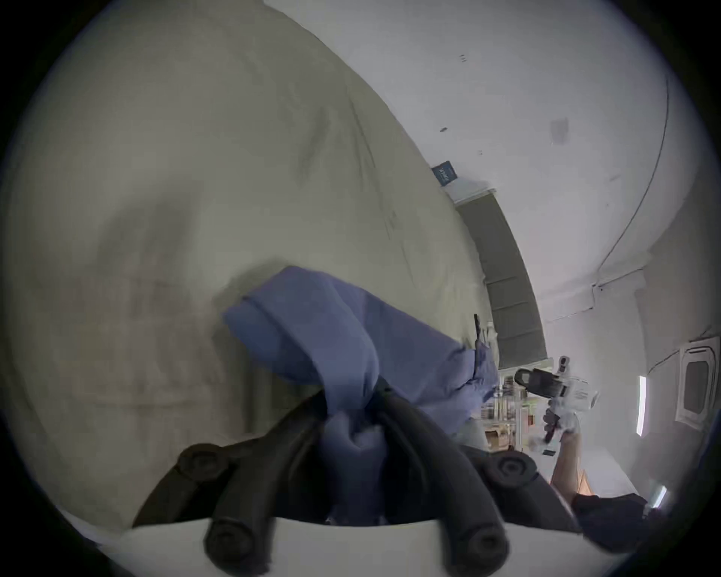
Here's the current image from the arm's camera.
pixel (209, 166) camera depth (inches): 3.9
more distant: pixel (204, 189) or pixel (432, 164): pixel (432, 164)
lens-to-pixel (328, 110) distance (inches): 9.7
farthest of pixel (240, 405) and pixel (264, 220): pixel (264, 220)
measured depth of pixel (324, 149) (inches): 8.3
